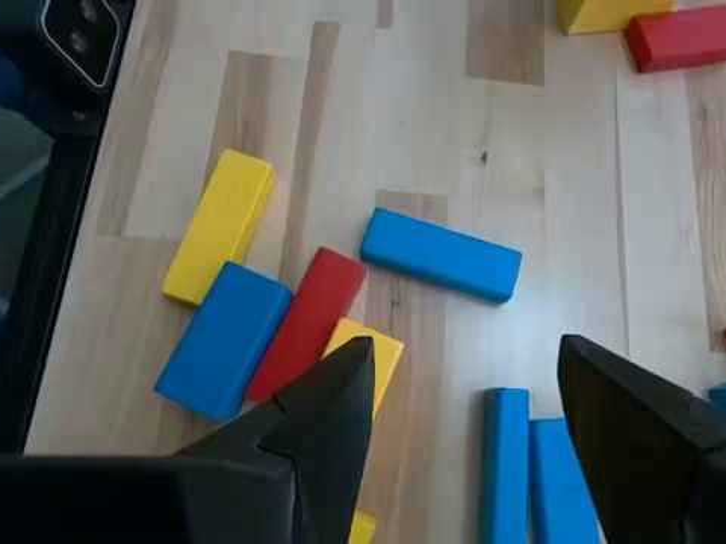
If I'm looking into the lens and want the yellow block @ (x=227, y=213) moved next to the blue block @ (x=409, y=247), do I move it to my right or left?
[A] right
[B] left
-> B
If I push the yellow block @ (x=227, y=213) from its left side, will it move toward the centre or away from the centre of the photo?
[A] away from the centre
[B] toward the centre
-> B
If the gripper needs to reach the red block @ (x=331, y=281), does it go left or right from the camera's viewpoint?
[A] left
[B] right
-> A
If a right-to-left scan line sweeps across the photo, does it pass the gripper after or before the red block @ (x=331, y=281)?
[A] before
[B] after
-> A
